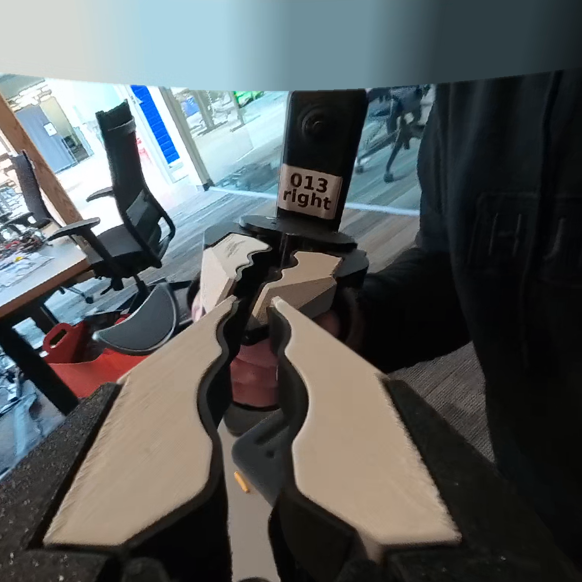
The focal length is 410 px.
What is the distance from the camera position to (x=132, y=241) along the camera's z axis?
1987mm

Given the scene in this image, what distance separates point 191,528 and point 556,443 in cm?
26.6

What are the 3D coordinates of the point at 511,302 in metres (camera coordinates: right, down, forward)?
(0.147, 0.011, 0.291)

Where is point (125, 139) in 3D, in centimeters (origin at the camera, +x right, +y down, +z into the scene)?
(-71.7, -63.1, 183.4)

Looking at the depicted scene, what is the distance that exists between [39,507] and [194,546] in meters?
0.03

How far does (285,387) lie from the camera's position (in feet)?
0.34

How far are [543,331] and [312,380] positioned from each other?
229mm

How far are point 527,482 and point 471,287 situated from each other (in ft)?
0.45

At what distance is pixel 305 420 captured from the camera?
0.08m

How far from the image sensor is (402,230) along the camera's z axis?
7.271ft

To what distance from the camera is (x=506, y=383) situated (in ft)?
0.98

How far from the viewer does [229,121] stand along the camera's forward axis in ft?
15.08

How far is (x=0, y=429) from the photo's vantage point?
1.93 meters

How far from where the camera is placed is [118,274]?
74.30 inches

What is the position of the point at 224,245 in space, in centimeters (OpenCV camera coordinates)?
(-3.4, -2.1, 21.3)

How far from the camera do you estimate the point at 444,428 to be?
0.08m
